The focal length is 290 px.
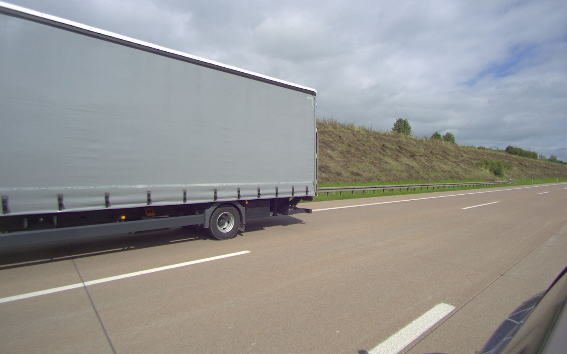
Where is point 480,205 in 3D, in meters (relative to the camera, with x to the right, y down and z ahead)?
(9.80, 1.51, 14.34)

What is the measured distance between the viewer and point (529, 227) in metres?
8.56

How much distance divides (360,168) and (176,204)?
27.0 metres

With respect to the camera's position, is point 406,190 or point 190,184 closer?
point 190,184

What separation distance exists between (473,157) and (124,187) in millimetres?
78473

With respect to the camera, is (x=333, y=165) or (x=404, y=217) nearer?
(x=404, y=217)

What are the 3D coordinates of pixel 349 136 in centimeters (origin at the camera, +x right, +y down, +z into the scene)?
(945, -481, 3980)

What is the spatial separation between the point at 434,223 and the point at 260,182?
5.69 metres

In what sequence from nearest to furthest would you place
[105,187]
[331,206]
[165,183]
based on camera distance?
[105,187] → [165,183] → [331,206]

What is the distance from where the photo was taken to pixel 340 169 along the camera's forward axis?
2862cm

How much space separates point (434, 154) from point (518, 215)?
45909 millimetres

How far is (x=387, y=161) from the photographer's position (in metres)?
37.1

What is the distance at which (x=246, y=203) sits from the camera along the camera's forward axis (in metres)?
7.57

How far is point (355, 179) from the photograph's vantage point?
27.8 metres

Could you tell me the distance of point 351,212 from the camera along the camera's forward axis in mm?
11684

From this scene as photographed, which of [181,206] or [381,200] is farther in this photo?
[381,200]

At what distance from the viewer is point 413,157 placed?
43849 millimetres

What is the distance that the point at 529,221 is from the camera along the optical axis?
372 inches

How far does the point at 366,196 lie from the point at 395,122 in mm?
54087

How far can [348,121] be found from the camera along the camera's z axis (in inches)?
1765

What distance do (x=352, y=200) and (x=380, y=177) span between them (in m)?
15.4

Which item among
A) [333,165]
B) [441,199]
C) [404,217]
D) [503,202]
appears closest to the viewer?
[404,217]

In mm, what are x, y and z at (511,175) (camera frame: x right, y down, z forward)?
(52917, 393, 66914)
